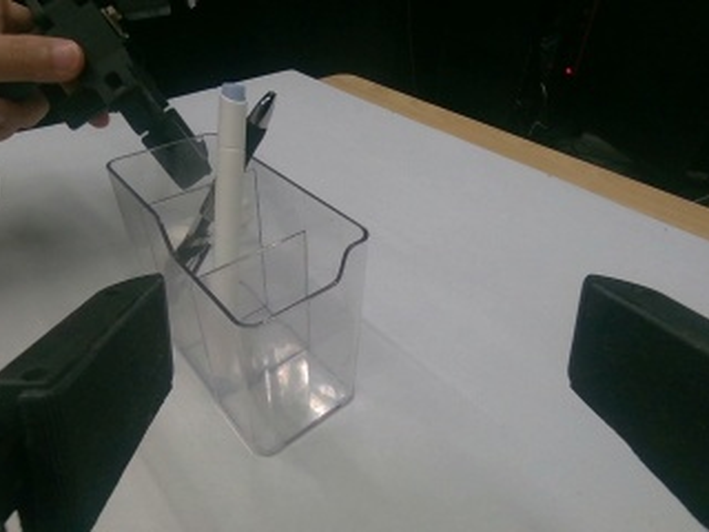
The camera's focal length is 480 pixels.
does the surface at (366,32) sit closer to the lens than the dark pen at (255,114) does No.
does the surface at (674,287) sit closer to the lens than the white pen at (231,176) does No.
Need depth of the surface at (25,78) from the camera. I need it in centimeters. 23.1 centimeters.
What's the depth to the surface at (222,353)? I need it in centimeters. 19.0 centimeters.
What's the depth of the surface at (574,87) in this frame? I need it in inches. 78.2 inches.
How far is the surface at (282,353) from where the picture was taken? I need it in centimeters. 18.2 centimeters.
